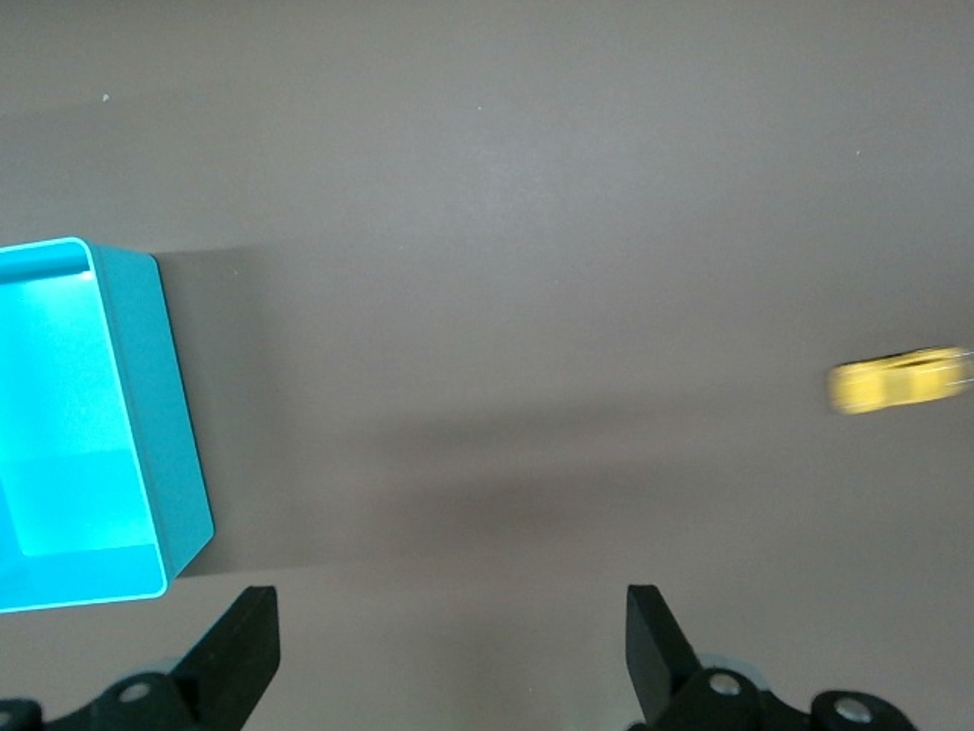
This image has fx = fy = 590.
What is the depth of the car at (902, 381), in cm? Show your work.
True span ≈ 5.0 cm
Edge pixels: (897, 353), (906, 404)
Span in the image = √((906 - 897)² + (404 - 353)²) = 52 px
Distance = focal length · true span / span in the image = 590 · 5.0 / 52 = 56.7 cm
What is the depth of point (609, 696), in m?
0.626
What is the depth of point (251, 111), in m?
0.541
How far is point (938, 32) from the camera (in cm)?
49.5
